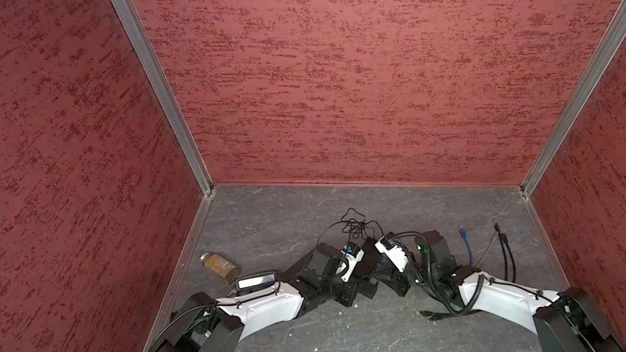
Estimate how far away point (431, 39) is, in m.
0.86
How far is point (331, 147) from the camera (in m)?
1.14
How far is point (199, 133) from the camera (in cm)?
110.5
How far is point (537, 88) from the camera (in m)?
0.98
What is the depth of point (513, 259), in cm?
104.5
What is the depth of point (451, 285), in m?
0.67
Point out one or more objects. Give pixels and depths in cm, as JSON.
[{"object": "black power adapter with cable", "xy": [354, 221], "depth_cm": 113.1}, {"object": "blue ethernet cable", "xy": [461, 229], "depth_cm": 111.4}, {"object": "glass jar with brown contents", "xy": [216, 265], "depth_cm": 96.4}]
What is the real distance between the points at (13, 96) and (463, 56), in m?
0.96
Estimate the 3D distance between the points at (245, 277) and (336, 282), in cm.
32.4
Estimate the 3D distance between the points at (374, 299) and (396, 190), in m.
0.45
